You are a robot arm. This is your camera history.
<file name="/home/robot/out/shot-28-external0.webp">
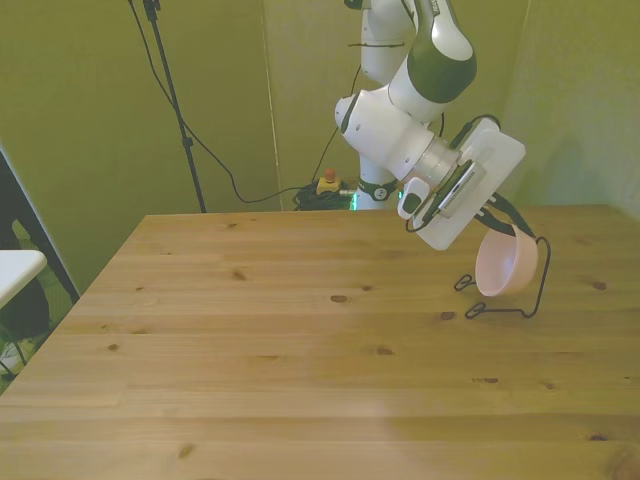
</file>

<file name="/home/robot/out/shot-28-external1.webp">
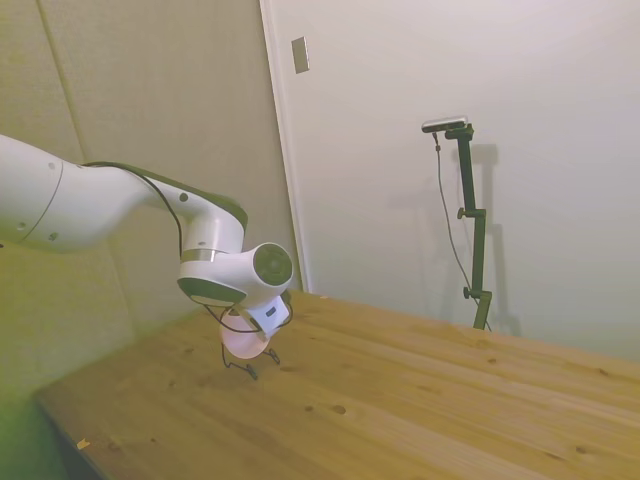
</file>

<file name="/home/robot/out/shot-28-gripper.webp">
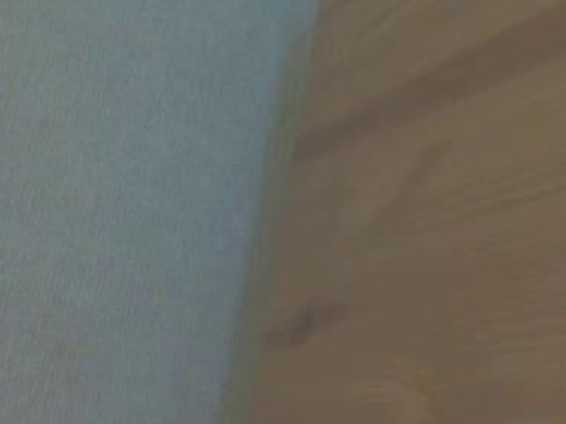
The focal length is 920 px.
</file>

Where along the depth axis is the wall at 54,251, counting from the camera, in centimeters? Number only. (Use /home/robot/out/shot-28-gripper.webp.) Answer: 58.5
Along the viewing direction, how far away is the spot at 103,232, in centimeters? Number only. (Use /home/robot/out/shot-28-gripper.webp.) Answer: 60.4
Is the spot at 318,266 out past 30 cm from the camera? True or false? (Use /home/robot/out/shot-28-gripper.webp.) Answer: true
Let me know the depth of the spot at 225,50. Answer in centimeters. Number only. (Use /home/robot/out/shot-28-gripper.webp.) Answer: 68.5
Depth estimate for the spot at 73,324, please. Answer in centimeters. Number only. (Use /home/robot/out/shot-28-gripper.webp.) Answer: 57.9
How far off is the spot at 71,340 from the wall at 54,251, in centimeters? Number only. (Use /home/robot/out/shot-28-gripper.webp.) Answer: 5.6
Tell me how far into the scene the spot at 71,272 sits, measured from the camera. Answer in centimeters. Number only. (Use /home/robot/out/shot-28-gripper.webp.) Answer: 58.7
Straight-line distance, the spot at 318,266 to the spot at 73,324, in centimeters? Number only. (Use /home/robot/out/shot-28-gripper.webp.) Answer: 16.4
